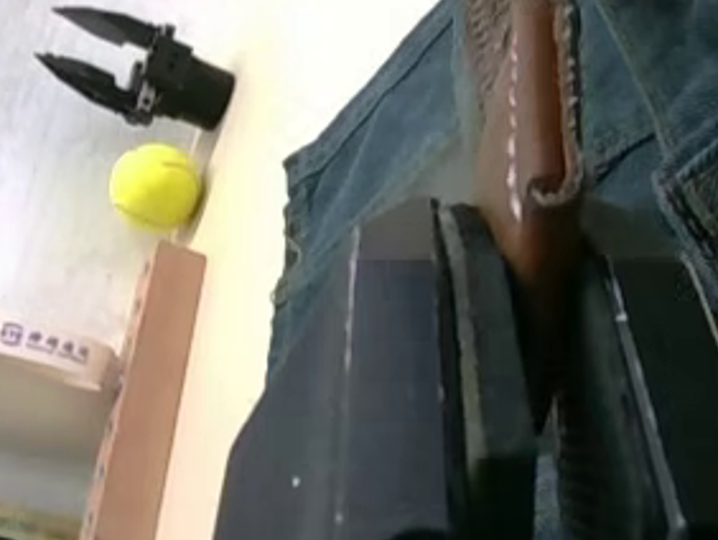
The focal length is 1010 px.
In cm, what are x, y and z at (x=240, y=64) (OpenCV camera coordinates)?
(-9.0, -15.6, 75.9)

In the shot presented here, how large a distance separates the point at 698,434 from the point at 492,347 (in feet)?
0.050

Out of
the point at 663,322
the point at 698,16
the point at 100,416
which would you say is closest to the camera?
the point at 663,322

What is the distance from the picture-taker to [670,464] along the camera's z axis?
2.44 inches

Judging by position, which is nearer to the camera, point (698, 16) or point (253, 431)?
point (253, 431)

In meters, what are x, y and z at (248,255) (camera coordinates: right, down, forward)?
(-0.062, -0.008, 0.563)

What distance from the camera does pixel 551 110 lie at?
0.263 feet

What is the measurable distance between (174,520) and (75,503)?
125 mm

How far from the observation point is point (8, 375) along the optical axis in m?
0.589

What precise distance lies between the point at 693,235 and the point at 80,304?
0.558 metres

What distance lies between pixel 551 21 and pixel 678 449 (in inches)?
1.60

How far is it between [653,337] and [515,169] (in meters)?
0.018

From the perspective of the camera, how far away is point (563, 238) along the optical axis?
78 mm

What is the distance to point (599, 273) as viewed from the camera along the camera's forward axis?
7.7 centimetres

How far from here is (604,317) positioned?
2.88 inches

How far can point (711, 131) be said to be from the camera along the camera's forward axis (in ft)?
0.671

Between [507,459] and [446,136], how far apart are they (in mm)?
312

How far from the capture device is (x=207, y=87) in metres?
0.747

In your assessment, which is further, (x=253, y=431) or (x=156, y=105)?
(x=156, y=105)

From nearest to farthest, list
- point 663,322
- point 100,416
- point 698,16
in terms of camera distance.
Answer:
point 663,322, point 698,16, point 100,416

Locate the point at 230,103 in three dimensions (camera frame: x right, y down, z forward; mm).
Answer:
(-97, -126, 752)

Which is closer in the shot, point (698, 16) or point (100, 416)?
point (698, 16)

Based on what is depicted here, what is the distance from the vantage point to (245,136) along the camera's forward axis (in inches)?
26.44
